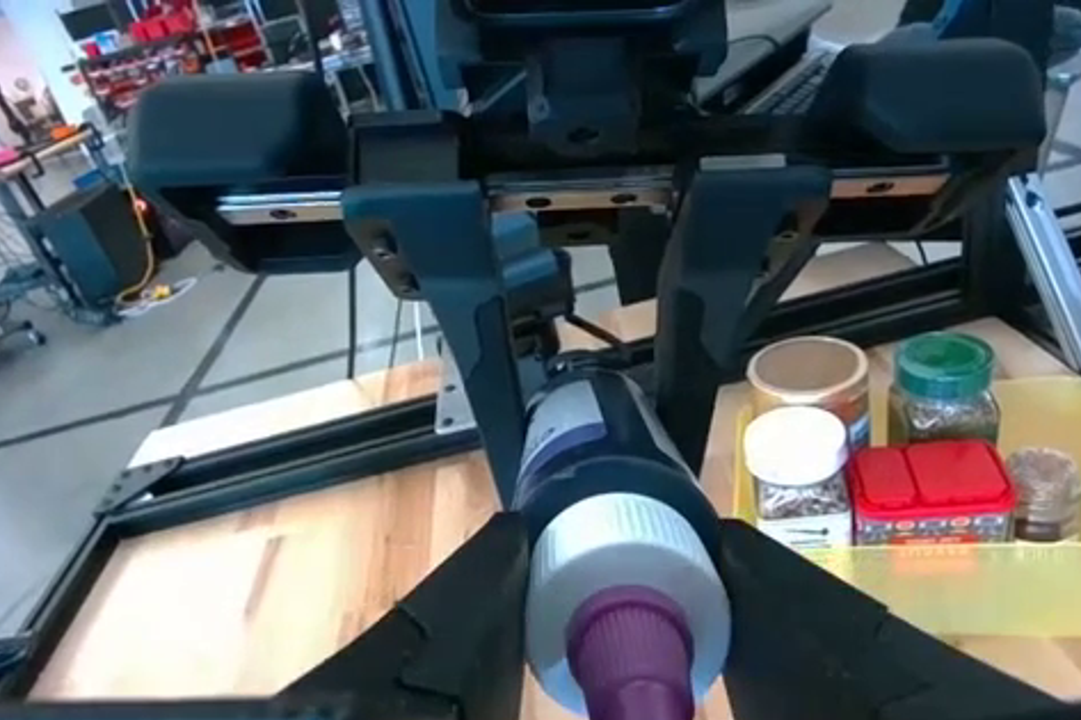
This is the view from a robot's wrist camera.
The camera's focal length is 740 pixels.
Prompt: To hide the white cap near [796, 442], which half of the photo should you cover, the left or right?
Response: right

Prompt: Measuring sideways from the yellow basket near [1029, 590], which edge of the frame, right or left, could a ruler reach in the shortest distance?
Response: right

